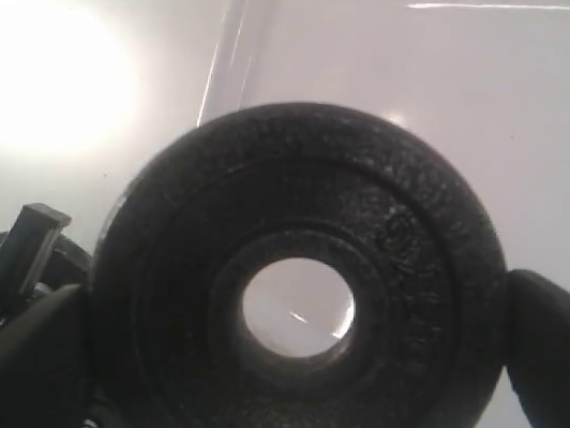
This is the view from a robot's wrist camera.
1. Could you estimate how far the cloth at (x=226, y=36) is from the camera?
cloth not found
2. Quick one: depth of the surface at (x=371, y=192)?
3.7 inches
3. Who's closer to the camera, the surface at (x=537, y=19) or the surface at (x=411, y=262)?
the surface at (x=411, y=262)
4. Find the table and give the pixel.
(x=42, y=79)
